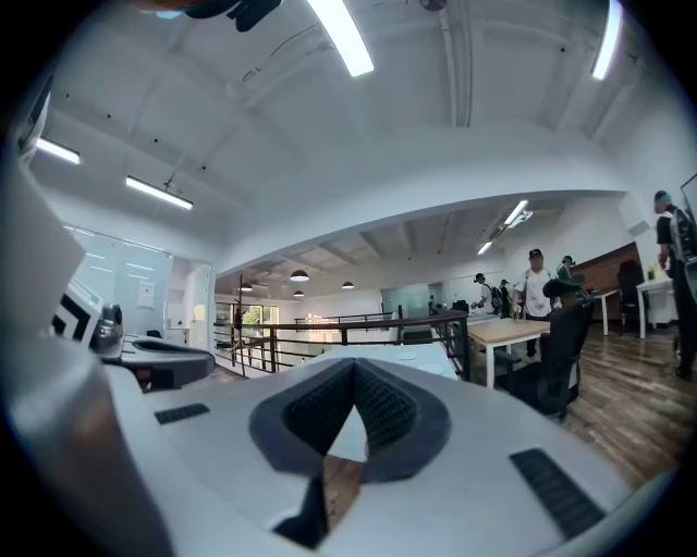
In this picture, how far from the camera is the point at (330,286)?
About 7.57 metres from the camera.

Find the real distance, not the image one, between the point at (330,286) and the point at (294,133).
The distance is about 6.18 metres.

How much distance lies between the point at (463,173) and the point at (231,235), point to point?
About 4.64 metres, straight-line.

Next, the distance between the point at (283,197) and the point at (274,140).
Looks like 0.99 metres.

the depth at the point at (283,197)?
It's 2.69 metres away.

